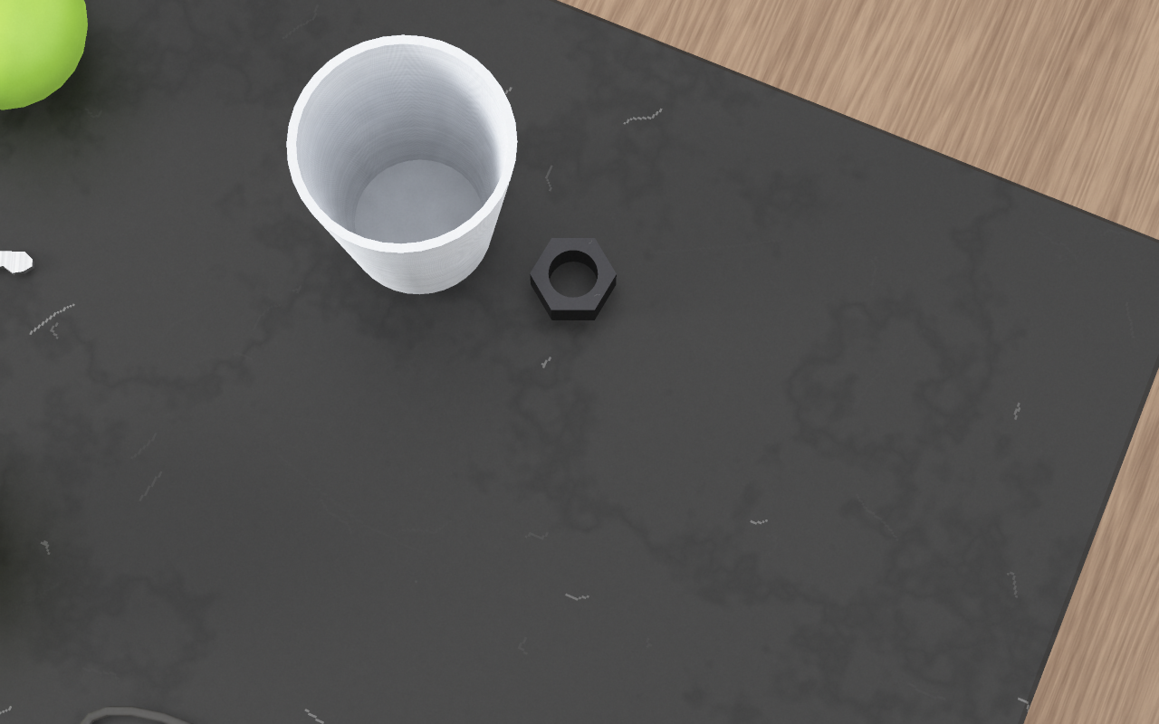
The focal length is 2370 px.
Operator: Length of the straight line joining the nut at <565, 254> and the cup at <405, 158>, in metres?
Robot: The Euclidean distance from the nut at <565, 254> to the cup at <405, 158> measures 0.067 meters.
Operator: Estimate the camera's range to the cup at <405, 158>. Answer in metres.
Robot: In this image, the depth of the cup at <405, 158> is roughly 0.827 meters.
Operator: How far off is the nut at <565, 254> from whoever took this picture, in metres?
Robot: The nut at <565, 254> lies at roughly 0.814 meters from the camera.
Operator: What's the distance from my viewpoint to the spot at <1, 38>, in metres?
Robot: The spot at <1, 38> sits 0.790 meters from the camera.
